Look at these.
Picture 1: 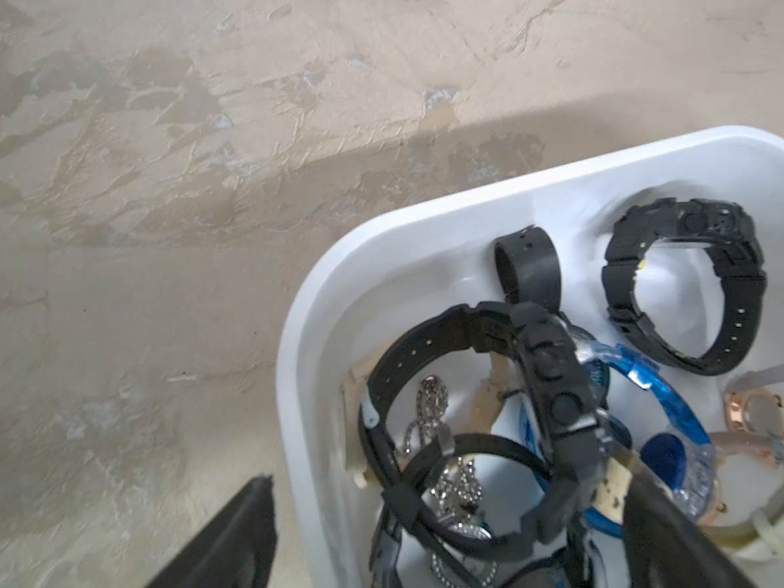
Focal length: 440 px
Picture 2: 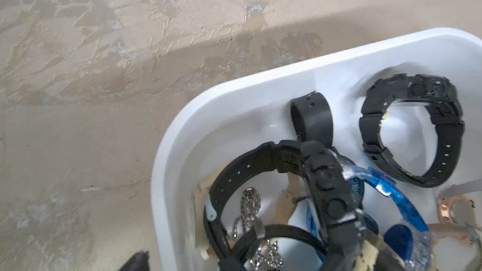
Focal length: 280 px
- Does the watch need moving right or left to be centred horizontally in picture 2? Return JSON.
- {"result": "left"}
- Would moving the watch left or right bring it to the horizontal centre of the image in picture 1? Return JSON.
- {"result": "left"}
